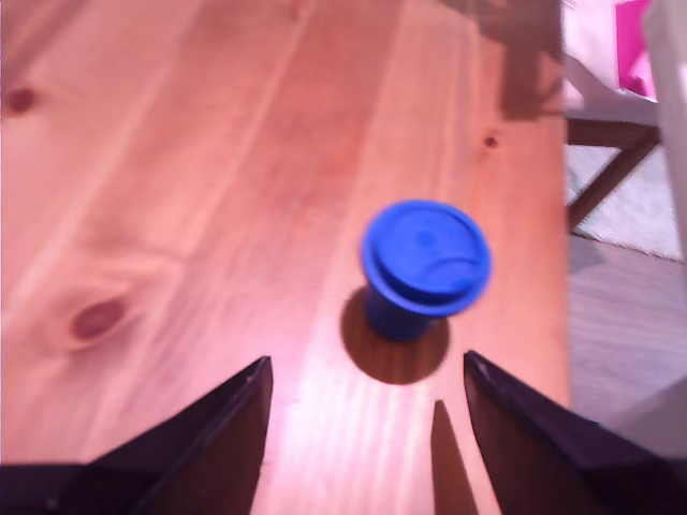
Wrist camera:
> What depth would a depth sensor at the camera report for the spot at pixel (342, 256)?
Estimated at 0.171 m.
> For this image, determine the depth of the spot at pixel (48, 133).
That's 0.180 m.
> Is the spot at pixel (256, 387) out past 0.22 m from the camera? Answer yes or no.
no
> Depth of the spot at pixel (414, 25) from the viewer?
0.244 m, roughly.
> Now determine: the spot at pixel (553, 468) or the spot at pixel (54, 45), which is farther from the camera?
Probably the spot at pixel (54, 45).
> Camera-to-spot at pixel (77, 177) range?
Somewhere near 0.172 m.
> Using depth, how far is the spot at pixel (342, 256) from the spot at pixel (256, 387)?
Best guess: 0.071 m.
